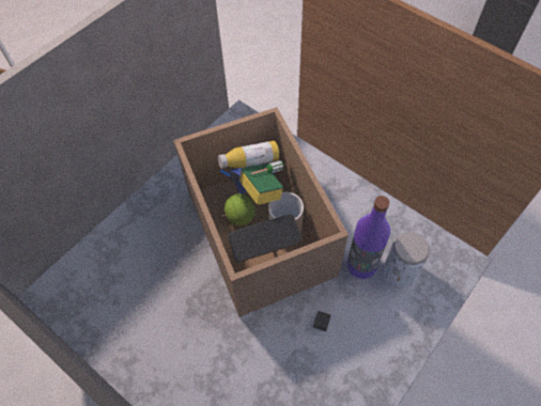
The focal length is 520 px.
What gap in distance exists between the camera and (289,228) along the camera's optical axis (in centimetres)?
120.3

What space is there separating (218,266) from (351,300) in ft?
1.099

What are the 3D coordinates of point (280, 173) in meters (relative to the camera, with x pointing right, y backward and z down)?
(0.027, -1.425, -0.081)

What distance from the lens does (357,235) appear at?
3.685 ft

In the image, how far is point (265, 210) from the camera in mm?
1368

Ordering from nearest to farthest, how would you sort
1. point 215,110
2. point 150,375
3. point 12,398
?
point 150,375
point 215,110
point 12,398

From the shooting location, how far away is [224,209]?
1372mm

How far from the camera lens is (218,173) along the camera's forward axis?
4.505 ft

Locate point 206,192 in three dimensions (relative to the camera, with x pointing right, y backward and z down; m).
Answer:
(-0.171, -1.400, -0.029)

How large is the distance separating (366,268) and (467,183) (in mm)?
626

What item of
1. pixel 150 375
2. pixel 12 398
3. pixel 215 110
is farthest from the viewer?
pixel 12 398

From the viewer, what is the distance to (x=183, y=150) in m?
1.201

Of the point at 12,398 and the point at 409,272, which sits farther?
the point at 12,398

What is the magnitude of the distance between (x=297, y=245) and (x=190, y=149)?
354mm

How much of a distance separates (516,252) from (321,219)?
1182mm

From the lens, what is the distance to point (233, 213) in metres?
1.287

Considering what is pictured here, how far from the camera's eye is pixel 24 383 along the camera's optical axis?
5.871 feet

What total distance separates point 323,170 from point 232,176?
0.293 m

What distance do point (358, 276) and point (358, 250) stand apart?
0.416ft

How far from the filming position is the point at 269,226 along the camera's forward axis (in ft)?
3.969

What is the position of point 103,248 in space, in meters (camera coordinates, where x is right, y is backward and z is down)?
(-0.416, -1.322, 0.114)

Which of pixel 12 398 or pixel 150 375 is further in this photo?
pixel 12 398
